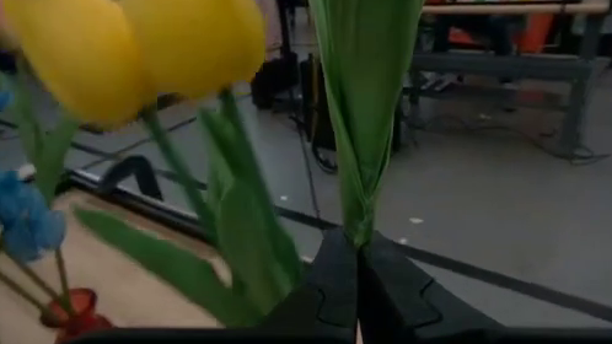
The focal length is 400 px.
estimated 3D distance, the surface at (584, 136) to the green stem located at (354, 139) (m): 3.0
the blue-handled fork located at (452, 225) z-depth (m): not in this picture
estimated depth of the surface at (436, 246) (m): 1.8
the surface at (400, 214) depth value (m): 2.0
